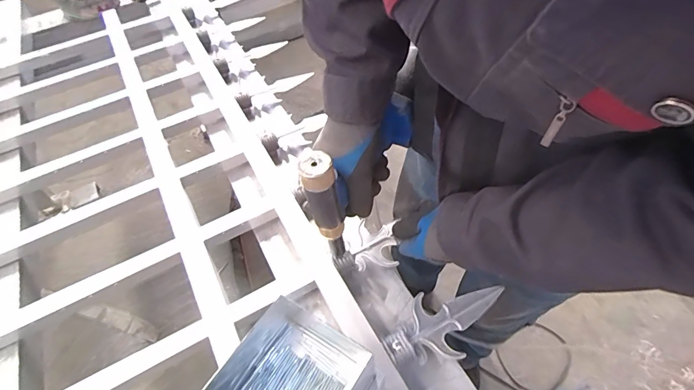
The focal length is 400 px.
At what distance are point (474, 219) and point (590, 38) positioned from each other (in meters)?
0.279

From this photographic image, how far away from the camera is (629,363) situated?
1.047m

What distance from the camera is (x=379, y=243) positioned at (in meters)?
0.555

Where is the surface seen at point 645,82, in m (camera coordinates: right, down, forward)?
(0.126, -0.047, 0.169)

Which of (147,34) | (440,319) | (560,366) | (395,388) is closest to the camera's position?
(395,388)

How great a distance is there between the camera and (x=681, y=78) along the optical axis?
15.8cm

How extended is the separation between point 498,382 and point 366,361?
2.762 feet

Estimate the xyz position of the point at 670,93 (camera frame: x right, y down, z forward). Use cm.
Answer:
(13.3, -4.2, 16.5)

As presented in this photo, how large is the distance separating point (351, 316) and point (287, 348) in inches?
4.53

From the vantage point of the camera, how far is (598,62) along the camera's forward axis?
17.5 cm

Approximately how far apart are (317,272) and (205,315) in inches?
5.96

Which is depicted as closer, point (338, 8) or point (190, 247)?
point (338, 8)

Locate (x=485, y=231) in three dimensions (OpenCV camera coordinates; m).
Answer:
(0.145, 0.038, 0.419)

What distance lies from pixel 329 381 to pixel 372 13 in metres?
0.345

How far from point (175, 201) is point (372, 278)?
1.054ft

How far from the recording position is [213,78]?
0.808 m

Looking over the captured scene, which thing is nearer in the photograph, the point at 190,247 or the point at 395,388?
the point at 395,388

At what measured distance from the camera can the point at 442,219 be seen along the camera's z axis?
47.5 cm

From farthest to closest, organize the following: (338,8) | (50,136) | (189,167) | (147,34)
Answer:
(147,34), (50,136), (189,167), (338,8)

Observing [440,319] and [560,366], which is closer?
[440,319]

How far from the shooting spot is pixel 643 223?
305 mm

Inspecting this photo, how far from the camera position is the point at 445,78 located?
0.271 metres

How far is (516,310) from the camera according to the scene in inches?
24.38
